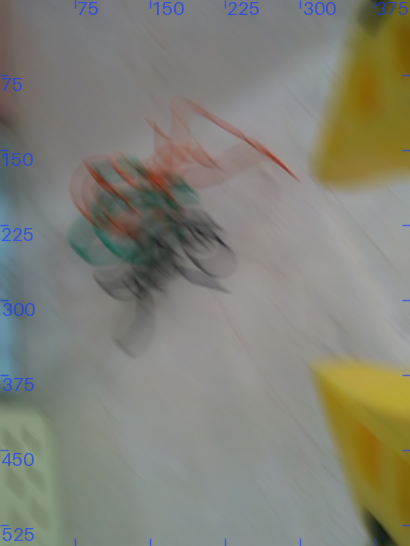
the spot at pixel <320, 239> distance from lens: 20 centimetres
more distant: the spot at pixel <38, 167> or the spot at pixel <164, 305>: The spot at pixel <38, 167>
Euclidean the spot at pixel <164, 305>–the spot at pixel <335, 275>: 10 centimetres
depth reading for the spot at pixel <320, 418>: 17 centimetres
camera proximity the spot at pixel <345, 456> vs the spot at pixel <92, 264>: The spot at pixel <345, 456>
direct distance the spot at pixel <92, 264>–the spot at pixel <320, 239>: 14 centimetres
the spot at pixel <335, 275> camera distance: 20 centimetres
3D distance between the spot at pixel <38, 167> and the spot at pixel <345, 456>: 26 centimetres
